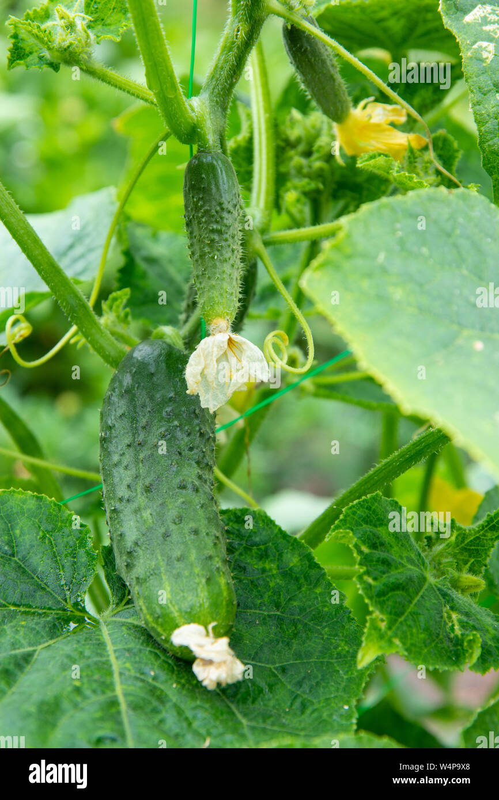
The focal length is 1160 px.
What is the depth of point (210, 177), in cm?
37.9
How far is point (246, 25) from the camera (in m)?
0.390
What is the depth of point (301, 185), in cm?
46.8
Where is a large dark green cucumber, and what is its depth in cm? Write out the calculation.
Position in the image: (165, 495)
Edges: (139, 344), (189, 658)
Apparent size = sqrt((189 - 139)^2 + (658 - 344)^2) = 318 px
Actual size: about 10.4 cm
Distance from the camera = focal length * actual size / apparent size = 1160 * 10.4 / 318 = 37.9 cm
